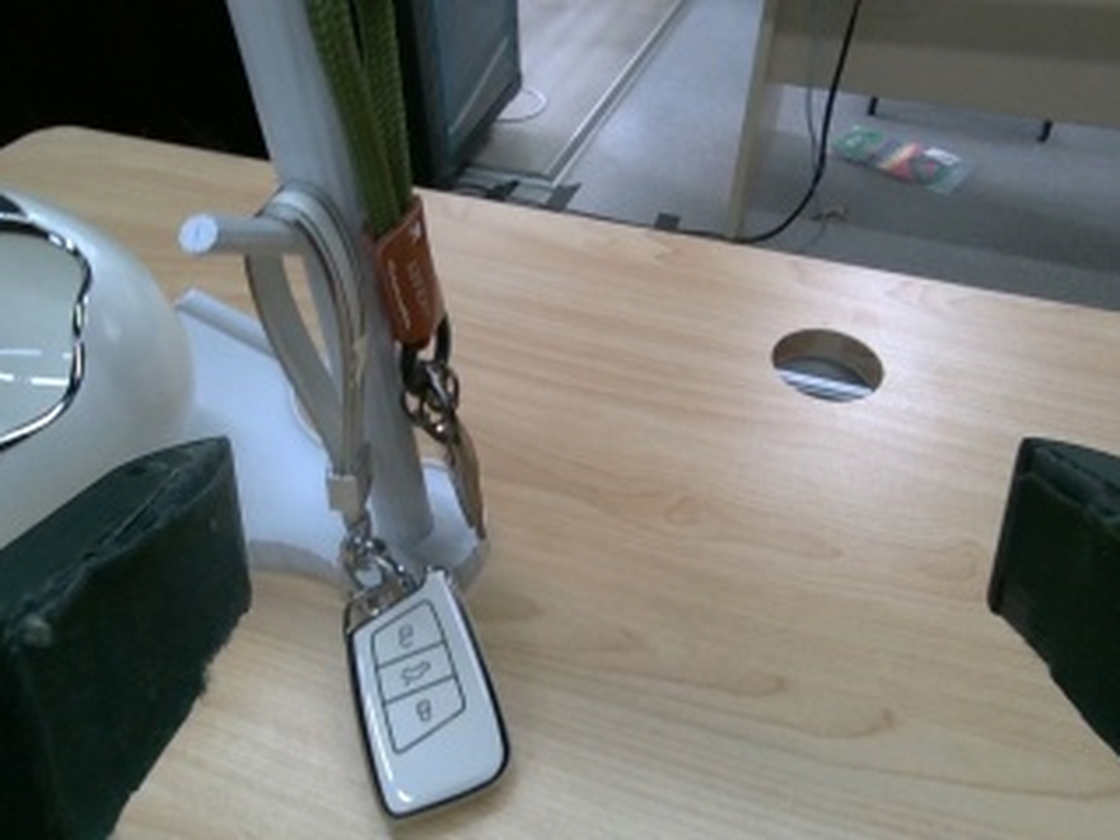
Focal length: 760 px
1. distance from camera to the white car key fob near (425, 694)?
approx. 0.21 m
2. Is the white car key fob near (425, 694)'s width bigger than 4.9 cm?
nope
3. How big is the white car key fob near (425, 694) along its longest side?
approx. 0.05 m
